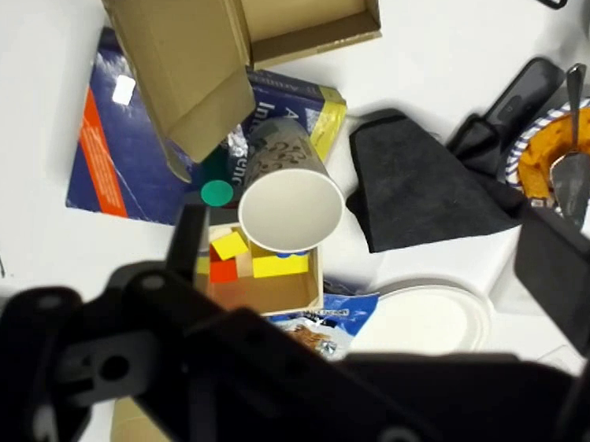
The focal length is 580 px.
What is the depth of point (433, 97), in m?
0.60
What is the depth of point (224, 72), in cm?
49.4
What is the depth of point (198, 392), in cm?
9.6
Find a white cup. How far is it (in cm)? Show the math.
Location: (291, 208)
Endpoints: (249, 137), (312, 247)
Size in the image = √((312 − 249)² + (247 − 137)²) = 127 px
Physical size ≈ 11.3 cm
Distance from the camera = focal length × physical size / size in the image = 580 × 11.3 / 127 = 51.6 cm
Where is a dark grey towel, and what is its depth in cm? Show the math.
Location: (421, 203)
Endpoints: (416, 123), (435, 241)
Size in the image = √((435 − 416)² + (241 − 123)²) = 120 px
Physical size ≈ 13.2 cm
Distance from the camera = focal length × physical size / size in the image = 580 × 13.2 / 120 = 63.8 cm
